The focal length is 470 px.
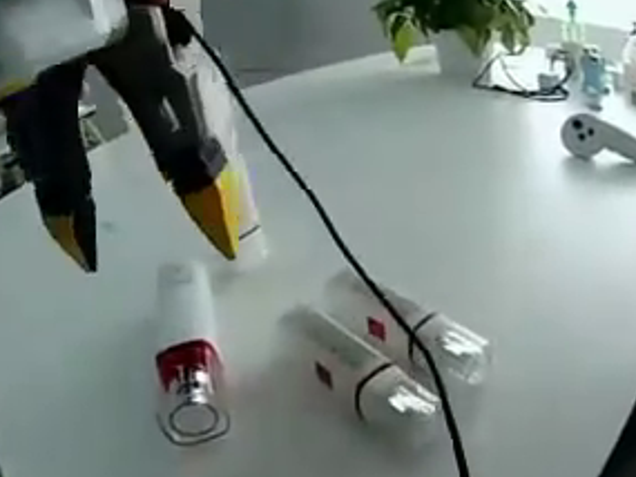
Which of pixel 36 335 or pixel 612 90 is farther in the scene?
pixel 612 90

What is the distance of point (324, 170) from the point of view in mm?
599

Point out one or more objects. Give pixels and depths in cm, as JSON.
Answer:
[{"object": "table", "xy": [507, 277], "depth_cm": 34.9}]

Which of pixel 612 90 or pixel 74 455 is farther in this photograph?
pixel 612 90

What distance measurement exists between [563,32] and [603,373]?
1395 mm

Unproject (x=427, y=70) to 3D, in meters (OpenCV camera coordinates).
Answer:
(0.306, -0.479, 1.235)

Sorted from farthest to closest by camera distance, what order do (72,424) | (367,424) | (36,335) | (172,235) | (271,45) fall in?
(271,45) → (172,235) → (36,335) → (72,424) → (367,424)

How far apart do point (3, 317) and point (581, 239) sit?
58.4cm

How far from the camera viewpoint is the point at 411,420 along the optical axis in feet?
0.751

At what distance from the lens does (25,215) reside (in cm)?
73.8

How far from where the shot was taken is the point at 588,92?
84.8cm

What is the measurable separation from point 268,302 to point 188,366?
108mm

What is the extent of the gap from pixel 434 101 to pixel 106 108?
2.329 metres

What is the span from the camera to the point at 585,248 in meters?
0.375

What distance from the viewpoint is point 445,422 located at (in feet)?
0.777

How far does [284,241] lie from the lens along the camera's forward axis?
0.445 m

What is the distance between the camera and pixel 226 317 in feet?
1.152

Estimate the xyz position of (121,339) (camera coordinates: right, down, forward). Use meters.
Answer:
(-0.157, 0.077, 0.347)
